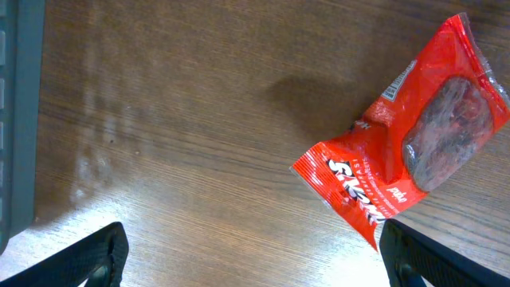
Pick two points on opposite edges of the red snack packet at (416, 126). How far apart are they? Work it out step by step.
Actual size ~ 13.9 cm
Edge pixels: (333, 208), (484, 60)
Apparent size = sqrt((484 - 333)**2 + (208 - 60)**2) = 211 px
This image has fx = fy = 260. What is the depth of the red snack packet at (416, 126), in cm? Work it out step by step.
Depth = focal length * actual size / apparent size = 260 * 13.9 / 211 = 17.1 cm
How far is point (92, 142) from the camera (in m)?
0.264
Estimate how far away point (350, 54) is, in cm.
21.7
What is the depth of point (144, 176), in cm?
26.6
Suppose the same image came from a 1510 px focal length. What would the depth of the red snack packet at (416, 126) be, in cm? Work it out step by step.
Depth = focal length * actual size / apparent size = 1510 * 13.9 / 211 = 99.5 cm
